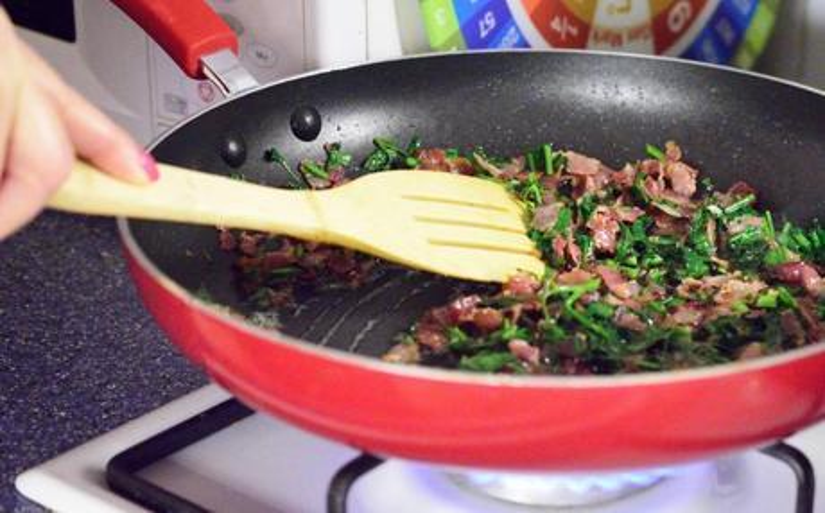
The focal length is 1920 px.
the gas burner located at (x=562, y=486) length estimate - 0.083 m
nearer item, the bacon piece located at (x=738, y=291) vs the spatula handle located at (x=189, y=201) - the spatula handle
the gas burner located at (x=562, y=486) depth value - 0.713 m
